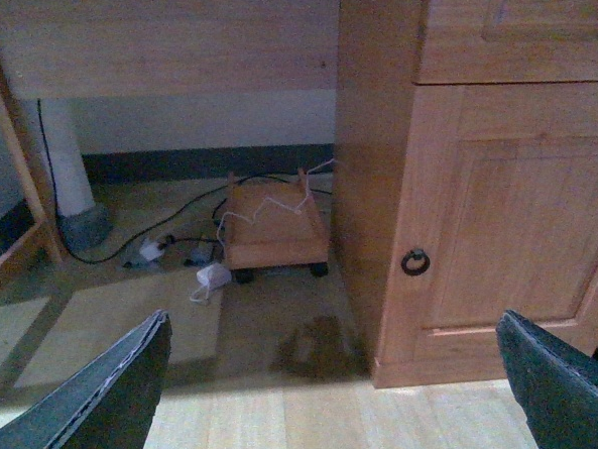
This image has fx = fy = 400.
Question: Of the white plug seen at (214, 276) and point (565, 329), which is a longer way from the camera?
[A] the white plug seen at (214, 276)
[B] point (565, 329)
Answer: A

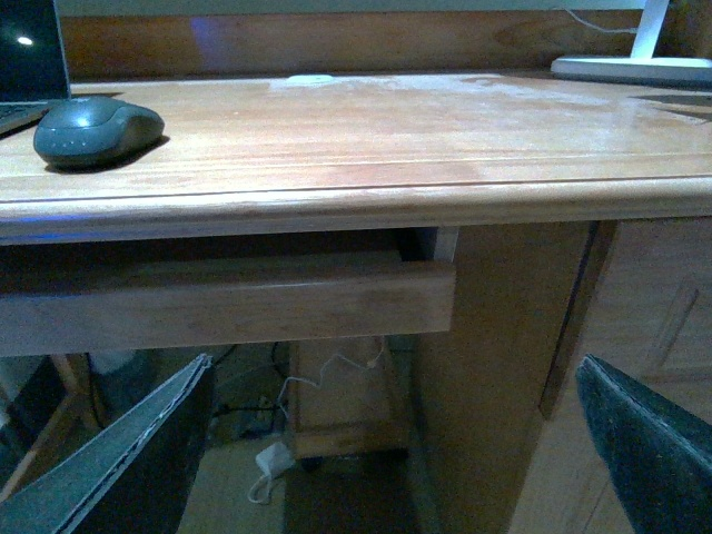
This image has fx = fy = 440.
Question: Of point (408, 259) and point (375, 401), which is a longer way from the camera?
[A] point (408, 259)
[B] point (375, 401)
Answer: B

